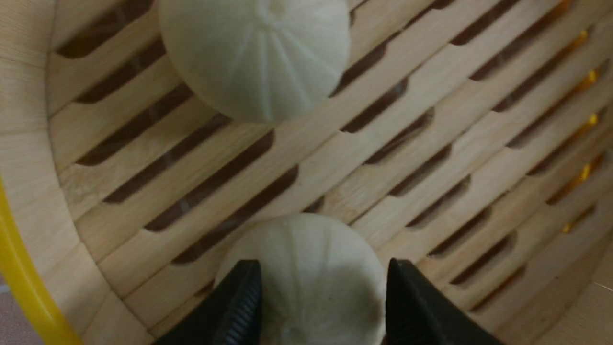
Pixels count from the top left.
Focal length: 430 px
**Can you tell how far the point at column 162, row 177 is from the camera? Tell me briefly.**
13.6 centimeters.

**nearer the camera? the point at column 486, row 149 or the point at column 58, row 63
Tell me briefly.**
The point at column 58, row 63, by the look of it.

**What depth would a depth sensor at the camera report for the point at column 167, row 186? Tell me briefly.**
13.7 centimeters, roughly.

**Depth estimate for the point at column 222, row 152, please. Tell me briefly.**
About 13.8 centimeters.

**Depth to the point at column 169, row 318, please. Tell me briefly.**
14.2 centimeters, roughly.

